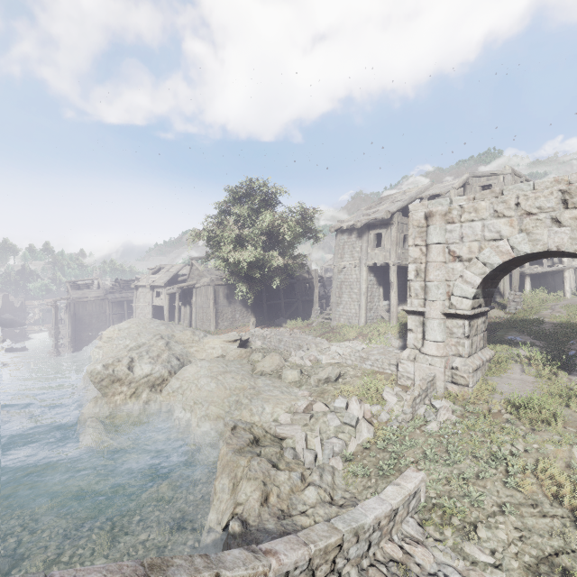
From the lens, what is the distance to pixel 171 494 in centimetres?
881

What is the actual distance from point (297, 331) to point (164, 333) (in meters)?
11.9

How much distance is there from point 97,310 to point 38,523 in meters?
50.3

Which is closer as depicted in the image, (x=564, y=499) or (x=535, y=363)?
(x=564, y=499)

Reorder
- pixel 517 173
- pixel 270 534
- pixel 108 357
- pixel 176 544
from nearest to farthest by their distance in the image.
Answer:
pixel 270 534, pixel 176 544, pixel 108 357, pixel 517 173

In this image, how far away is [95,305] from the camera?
50125 millimetres

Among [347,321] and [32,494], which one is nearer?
[32,494]

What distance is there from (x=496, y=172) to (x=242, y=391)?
19605 millimetres

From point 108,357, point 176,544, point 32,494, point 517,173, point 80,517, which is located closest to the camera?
point 176,544

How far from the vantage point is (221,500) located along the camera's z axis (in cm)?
669

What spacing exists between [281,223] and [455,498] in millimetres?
18872

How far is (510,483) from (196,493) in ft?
25.4

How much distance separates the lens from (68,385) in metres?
22.1

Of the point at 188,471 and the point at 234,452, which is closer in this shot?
the point at 234,452

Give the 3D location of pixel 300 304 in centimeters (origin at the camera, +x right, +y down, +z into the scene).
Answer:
(145, 188, 3441)

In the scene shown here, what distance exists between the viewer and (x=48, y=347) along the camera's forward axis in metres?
39.2

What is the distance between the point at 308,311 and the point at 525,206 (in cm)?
3069

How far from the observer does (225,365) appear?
14648 mm

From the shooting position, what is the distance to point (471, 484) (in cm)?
616

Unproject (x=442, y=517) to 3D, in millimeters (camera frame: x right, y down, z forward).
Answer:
(2993, 4467, 5617)

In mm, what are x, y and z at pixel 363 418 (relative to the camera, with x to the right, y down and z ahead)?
(2320, 4015, 8891)

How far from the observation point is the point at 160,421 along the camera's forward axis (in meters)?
13.4

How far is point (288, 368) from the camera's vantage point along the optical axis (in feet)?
44.3
